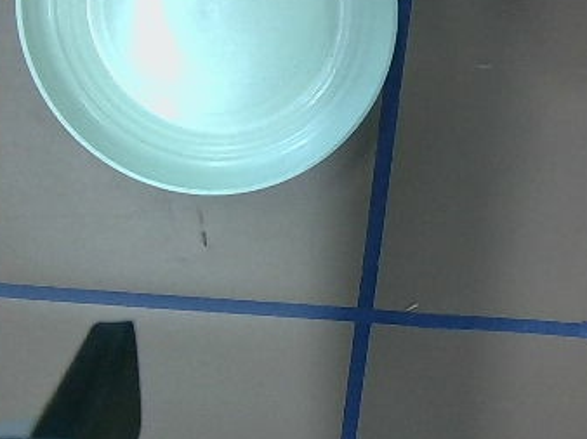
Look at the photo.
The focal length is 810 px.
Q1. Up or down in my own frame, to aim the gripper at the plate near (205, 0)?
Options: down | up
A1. up

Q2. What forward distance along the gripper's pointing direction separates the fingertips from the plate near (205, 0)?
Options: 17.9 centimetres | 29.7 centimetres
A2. 29.7 centimetres

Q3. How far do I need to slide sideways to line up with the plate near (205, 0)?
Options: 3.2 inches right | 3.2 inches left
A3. 3.2 inches left

